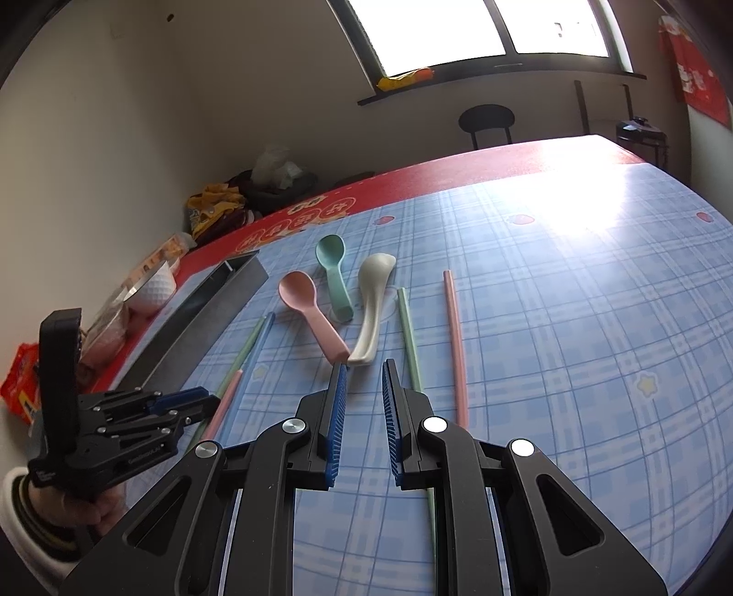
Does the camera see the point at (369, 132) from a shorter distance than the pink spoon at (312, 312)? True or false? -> False.
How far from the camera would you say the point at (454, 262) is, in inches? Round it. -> 10 in.
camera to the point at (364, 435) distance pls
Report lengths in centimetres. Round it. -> 15 cm.
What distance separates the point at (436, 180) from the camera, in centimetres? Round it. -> 42 cm.
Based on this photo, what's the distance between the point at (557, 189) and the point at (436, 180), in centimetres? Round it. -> 20 cm.
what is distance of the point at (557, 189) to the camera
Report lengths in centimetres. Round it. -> 27 cm.
